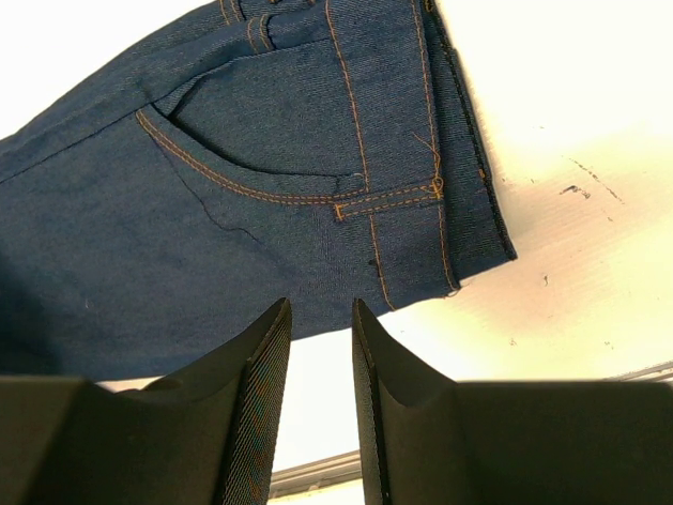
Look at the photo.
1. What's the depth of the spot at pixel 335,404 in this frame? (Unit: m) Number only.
0.340
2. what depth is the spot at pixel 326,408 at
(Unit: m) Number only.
0.344
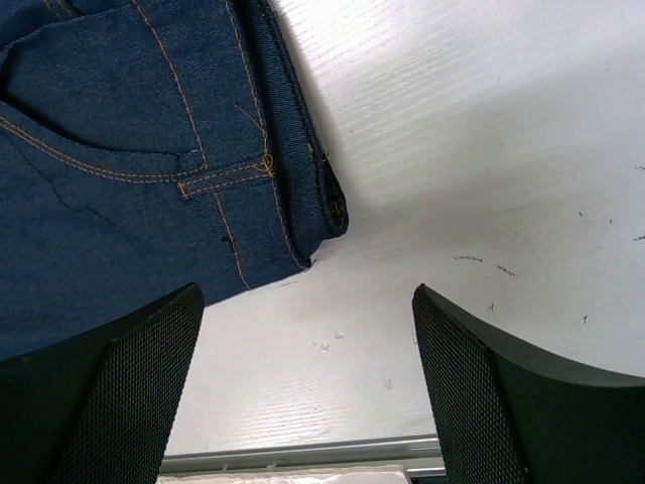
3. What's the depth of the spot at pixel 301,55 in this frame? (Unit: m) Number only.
0.190
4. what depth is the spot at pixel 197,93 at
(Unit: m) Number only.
0.193
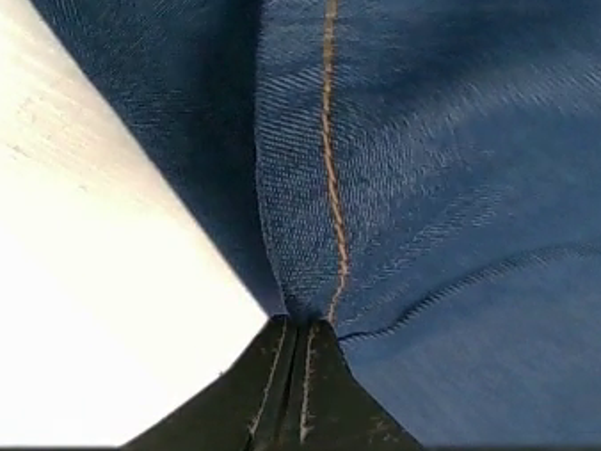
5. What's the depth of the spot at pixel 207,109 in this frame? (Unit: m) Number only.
0.174
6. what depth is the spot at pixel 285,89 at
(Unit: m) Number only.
0.172
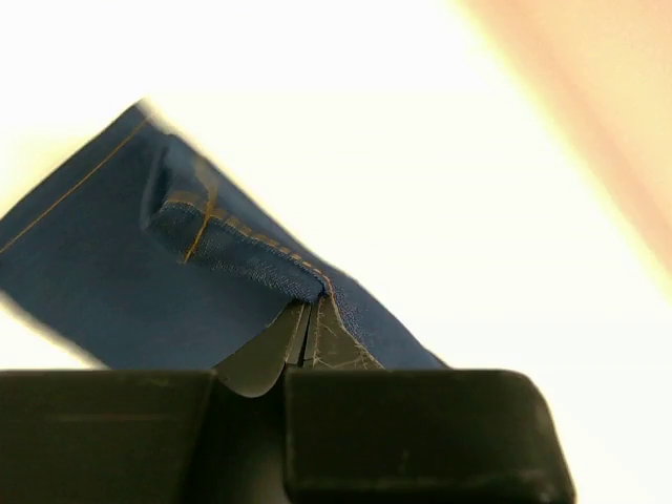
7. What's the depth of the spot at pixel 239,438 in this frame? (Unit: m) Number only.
0.049
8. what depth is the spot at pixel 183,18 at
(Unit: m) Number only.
0.249
